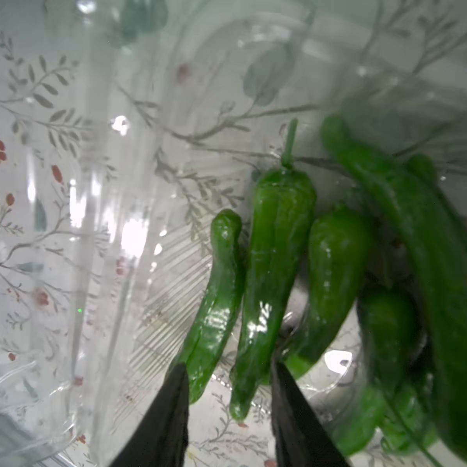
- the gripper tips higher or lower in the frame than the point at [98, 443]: higher
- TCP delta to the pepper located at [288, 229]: right: 1 inch, up: 2 inches, forward: 1 inch
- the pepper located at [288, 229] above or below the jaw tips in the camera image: above
